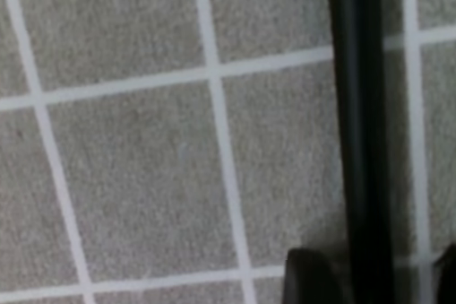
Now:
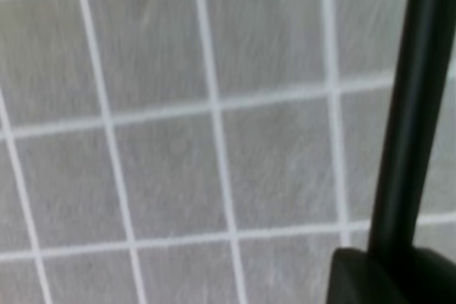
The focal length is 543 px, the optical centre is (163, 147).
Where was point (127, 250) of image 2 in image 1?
[80, 298]
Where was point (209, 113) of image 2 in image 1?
[207, 81]
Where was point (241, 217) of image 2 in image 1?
[258, 246]
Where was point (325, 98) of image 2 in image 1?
[405, 52]
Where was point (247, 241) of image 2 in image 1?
[268, 282]
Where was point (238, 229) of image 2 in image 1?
[251, 264]
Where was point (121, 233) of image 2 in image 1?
[70, 274]
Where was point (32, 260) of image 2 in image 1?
out of view
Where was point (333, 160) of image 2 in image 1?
[412, 155]
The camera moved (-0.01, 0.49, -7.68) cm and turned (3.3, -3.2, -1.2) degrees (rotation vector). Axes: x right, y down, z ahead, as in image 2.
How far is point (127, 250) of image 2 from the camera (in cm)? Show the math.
In image 1: (80, 298)
Lens distortion: small
Without the rotation = (80, 298) rotated by (-3.3, 3.2, 1.2) degrees = (106, 330)
Parallax in y = 330 − 250 = 80 px
Pixels from centre = 330 − 147 = 183 px
Depth = (focal length × move down − pixels from centre × move ahead) / parallax = (543 × 0.49 − 183 × (-7.68)) / 80 = (266.07 − (-1405.44)) / 80 = 1671.51 / 80 = 20.9 cm
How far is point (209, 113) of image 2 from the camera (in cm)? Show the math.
In image 1: (207, 81)
Lens distortion: small
Without the rotation = (207, 81) rotated by (-3.3, 3.2, 1.2) degrees = (238, 114)
Parallax in x = 238 − 209 = 29 px
Pixels from centre = 238 − 163 = 75 px
Depth = (focal length × move right − pixels from centre × move ahead) / parallax = (543 × (-0.01) − 75 × (-7.68)) / 29 = (-5.43 − (-576)) / 29 = 570.57 / 29 = 19.7 cm
